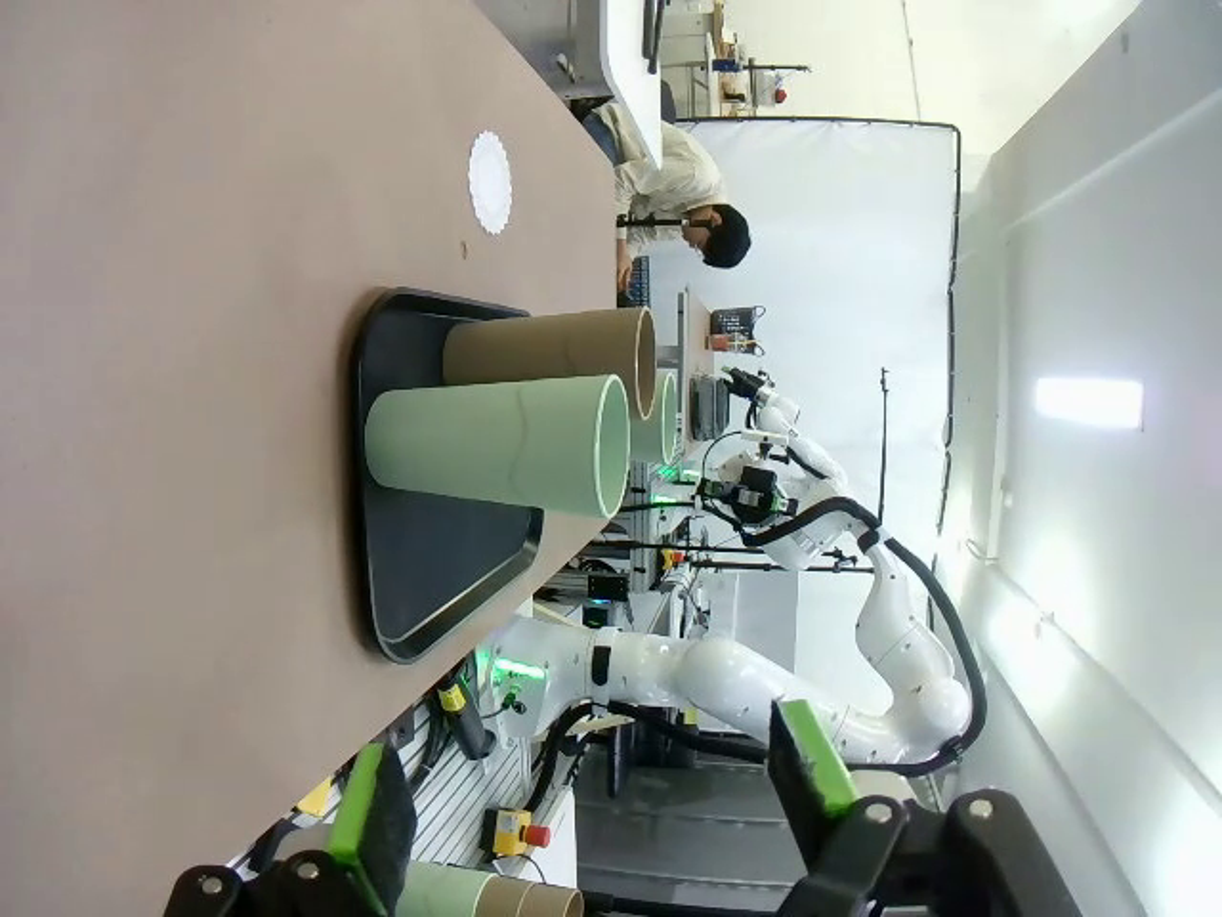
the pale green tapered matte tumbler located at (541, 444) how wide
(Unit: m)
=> around 0.067 m
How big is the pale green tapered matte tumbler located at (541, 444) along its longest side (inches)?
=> around 6.4 in
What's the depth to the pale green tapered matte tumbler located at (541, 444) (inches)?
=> around 14.6 in
